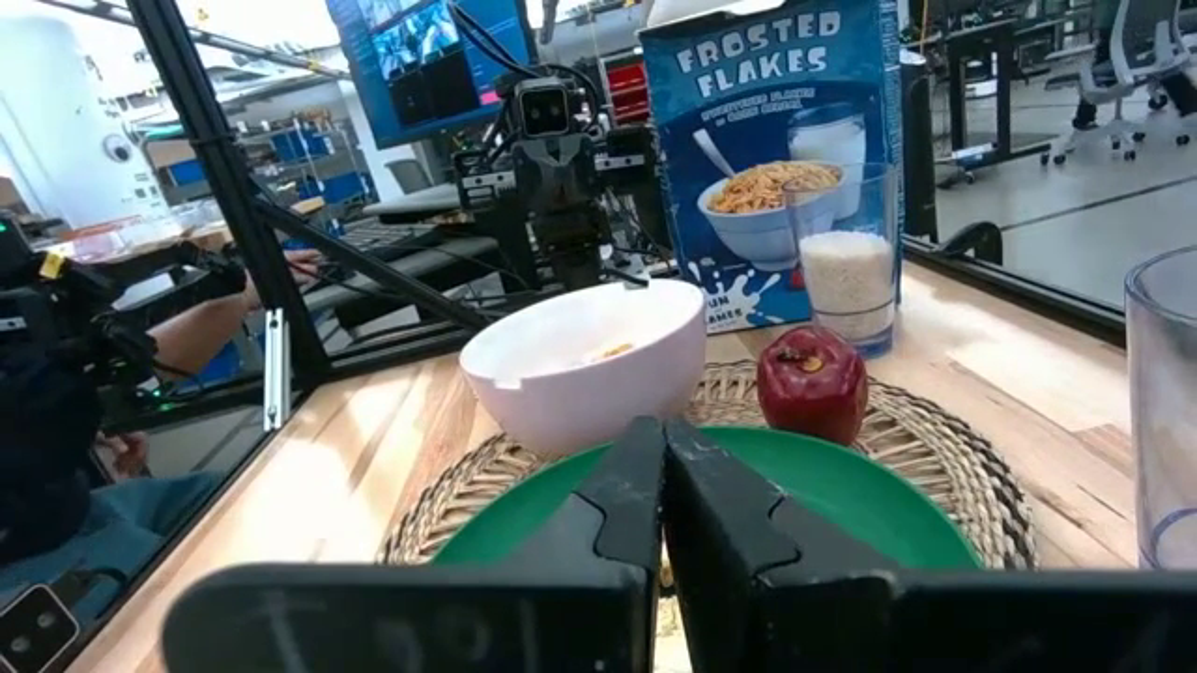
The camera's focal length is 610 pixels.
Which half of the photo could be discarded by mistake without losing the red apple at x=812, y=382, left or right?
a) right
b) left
b
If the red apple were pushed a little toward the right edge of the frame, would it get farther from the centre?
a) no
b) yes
b
